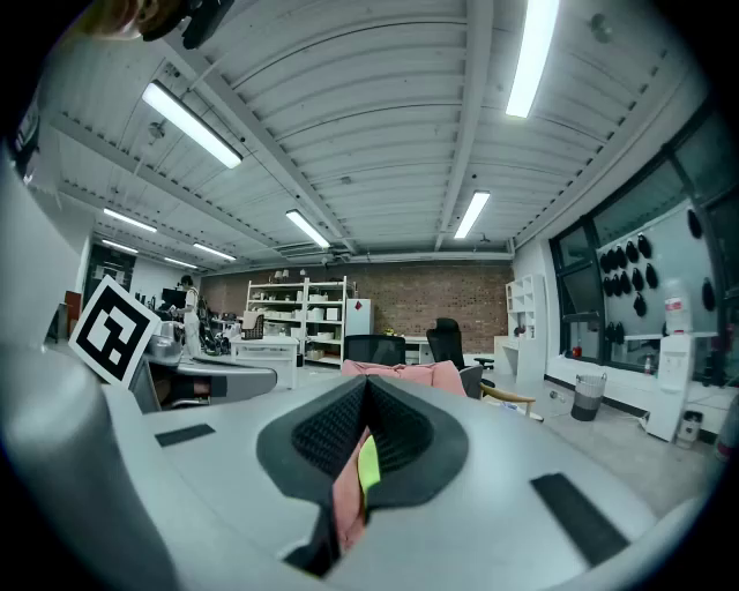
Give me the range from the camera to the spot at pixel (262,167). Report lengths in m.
1.76
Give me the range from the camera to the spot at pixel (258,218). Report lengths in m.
2.91
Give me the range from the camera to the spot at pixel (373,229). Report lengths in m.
3.38
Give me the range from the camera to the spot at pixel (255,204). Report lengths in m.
2.50
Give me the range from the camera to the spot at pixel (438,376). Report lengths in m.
0.87
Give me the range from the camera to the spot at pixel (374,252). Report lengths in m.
4.43
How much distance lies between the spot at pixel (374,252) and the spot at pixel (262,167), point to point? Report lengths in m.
3.12
